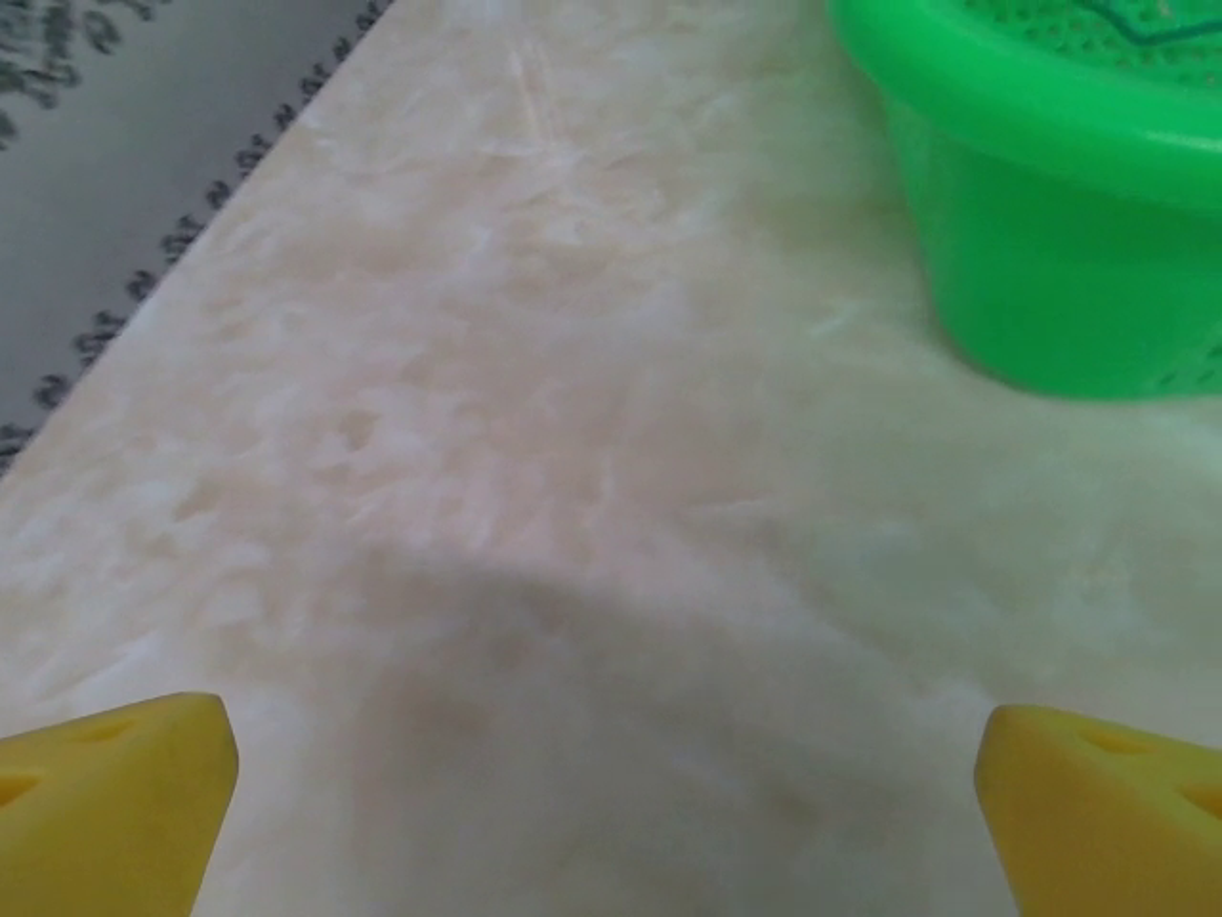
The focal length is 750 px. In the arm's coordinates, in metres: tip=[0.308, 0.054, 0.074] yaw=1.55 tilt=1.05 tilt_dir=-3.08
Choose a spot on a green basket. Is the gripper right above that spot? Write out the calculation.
Green basket: pixel (1058, 123)
Where the gripper would land: (648, 819)
Offset right in the picture ≈ 0.062 m
Offset up in the picture ≈ 0.065 m
Picture right, in the arm's axes = (cos(yaw), sin(yaw)) = (cos(1.55), sin(1.55)) = (0.021, 1.000)
Picture up, in the arm's axes = (-sin(yaw), cos(yaw)) = (-1.000, 0.021)
Move = offset right × picture right + offset up × picture up = 0.062 × (0.021, 1.000) + 0.065 × (-1.000, 0.021) = (-0.064, 0.063) m
Goal = tip + move = (0.308, 0.054) + (-0.064, 0.063) = (0.244, 0.117) m
Distance to move = √((-0.064)² + 0.063²) = 0.090 m
Lined up (within 0.02 m)? 0.090 ≥ 0.02, so no
